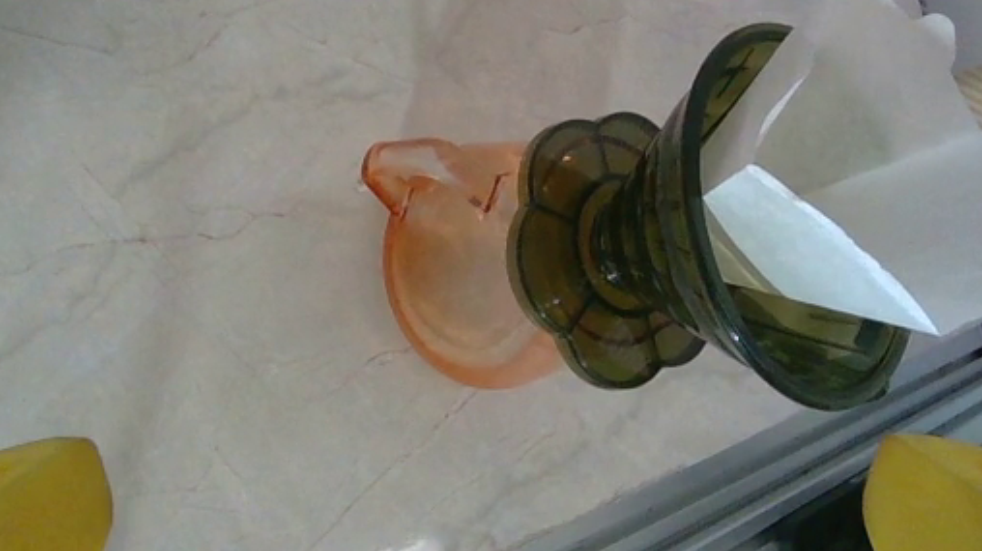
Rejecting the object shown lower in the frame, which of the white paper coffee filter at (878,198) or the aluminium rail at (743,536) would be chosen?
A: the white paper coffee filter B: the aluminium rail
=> A: the white paper coffee filter
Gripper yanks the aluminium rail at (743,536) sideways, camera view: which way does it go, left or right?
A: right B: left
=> B: left
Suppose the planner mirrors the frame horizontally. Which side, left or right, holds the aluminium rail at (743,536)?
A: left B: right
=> A: left
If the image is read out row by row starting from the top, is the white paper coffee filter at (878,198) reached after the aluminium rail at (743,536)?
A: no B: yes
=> A: no
